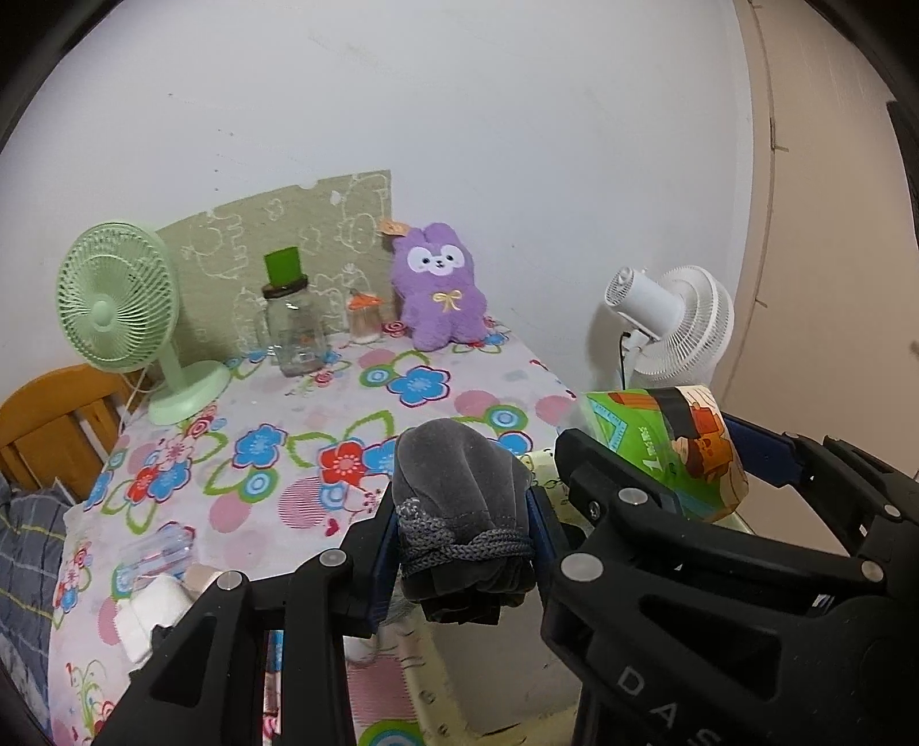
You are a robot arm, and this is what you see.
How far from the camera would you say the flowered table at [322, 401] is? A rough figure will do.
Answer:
About 438 millimetres.
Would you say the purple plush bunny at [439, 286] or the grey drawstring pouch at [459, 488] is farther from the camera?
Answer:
The purple plush bunny.
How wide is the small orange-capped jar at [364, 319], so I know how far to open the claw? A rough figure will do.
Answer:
About 58 millimetres.
